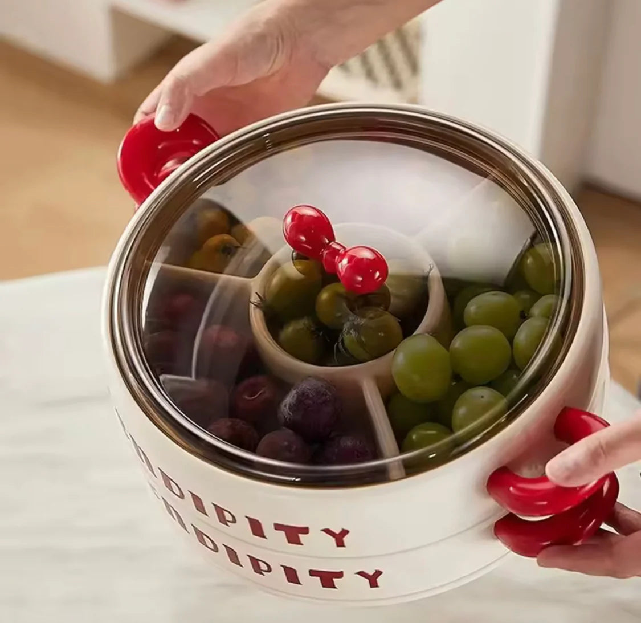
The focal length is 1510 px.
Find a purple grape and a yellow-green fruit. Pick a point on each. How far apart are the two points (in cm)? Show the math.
Purple grape: at (311, 410), depth ≈ 70.3 cm
Yellow-green fruit: at (293, 289), depth ≈ 75.3 cm
Gap across the image ≈ 5.7 cm
Depth gap = 75.3 − 70.3 = 5.0 cm
Distance = √(gap across the image² + depth gap²) = √(5.7² + 5.0²) = 7.6 cm
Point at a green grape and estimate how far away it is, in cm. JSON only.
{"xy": [421, 369], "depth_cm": 69.9}
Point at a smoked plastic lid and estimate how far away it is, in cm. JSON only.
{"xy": [338, 291], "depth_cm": 74.0}
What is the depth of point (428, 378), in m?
0.699
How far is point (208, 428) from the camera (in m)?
0.705
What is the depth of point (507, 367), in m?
0.713
